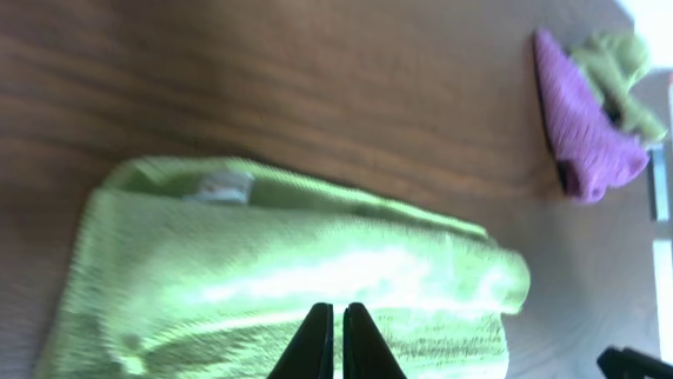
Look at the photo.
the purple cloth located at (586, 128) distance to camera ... 40 cm
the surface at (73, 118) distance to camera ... 14 cm
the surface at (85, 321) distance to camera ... 14 cm
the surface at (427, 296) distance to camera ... 25 cm
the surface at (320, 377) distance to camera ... 7 cm
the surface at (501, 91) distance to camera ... 38 cm
